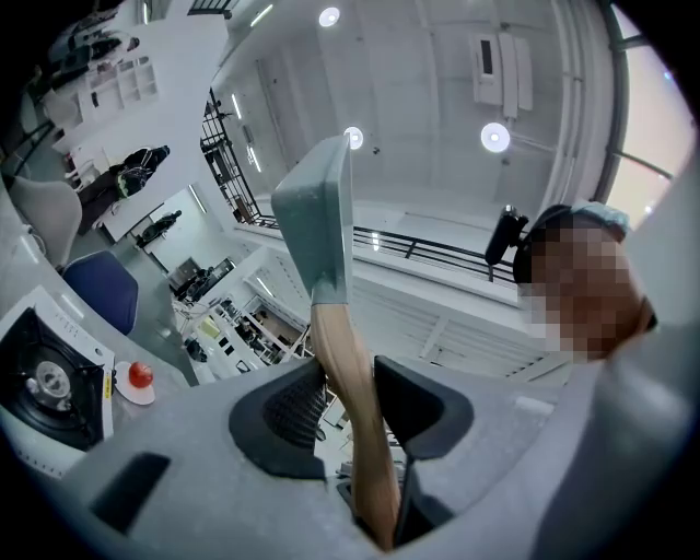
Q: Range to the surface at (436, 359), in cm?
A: 281.2 centimetres
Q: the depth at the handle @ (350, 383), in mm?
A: 81 millimetres
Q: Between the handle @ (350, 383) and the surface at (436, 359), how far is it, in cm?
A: 358.9 centimetres
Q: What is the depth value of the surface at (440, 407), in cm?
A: 4.7 centimetres
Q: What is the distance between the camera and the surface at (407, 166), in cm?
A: 352.2 centimetres
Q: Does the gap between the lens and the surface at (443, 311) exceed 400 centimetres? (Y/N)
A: N
